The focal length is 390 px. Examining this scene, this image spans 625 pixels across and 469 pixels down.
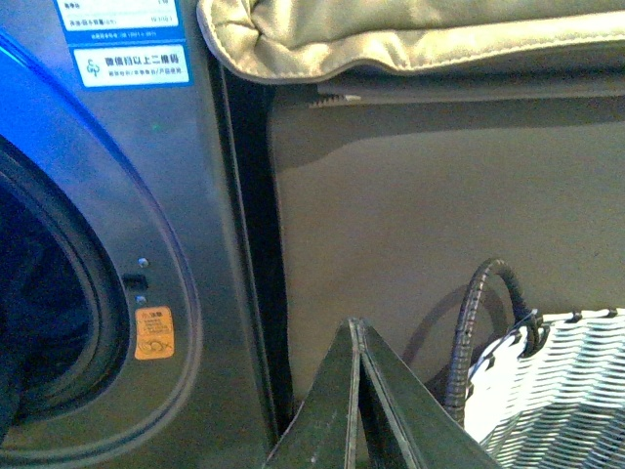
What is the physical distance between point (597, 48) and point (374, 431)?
0.779 ft

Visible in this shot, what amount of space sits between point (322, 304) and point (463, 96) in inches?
7.85

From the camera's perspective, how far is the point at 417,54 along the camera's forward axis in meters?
0.21

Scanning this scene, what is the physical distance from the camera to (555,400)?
388mm

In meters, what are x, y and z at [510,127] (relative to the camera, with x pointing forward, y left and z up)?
(0.262, -0.134, 0.076)

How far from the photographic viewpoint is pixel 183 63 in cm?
22.0

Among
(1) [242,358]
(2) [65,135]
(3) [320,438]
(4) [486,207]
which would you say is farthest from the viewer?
(1) [242,358]

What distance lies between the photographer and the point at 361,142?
0.885 ft

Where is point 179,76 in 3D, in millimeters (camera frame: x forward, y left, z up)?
(223, 77, 94)

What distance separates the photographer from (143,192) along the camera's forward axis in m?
0.27

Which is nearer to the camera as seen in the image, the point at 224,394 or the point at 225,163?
the point at 225,163

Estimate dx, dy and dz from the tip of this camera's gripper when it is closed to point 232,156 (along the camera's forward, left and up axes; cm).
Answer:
(16.3, 6.2, 7.8)

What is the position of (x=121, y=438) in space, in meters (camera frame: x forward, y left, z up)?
(0.422, 0.209, -0.218)

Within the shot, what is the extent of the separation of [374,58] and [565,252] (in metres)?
0.23

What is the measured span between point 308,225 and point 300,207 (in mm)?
16

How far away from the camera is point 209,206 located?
0.27m

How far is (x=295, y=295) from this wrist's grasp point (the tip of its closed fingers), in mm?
246

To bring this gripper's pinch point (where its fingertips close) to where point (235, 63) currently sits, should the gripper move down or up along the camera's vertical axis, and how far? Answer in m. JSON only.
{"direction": "up", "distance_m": 0.114}

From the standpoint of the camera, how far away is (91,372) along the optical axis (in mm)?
378

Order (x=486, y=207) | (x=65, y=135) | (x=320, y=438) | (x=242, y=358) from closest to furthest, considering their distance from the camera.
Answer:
(x=320, y=438)
(x=65, y=135)
(x=486, y=207)
(x=242, y=358)

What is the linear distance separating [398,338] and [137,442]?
1.005ft

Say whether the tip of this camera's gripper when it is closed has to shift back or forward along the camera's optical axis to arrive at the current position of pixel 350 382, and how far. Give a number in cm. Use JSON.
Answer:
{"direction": "back", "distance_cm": 2.6}

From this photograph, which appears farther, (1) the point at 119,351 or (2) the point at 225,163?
(1) the point at 119,351

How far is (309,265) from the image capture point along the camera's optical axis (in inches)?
12.79

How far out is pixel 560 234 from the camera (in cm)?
30.1

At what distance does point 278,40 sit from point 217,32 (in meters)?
0.04

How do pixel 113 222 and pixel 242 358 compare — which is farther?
pixel 242 358
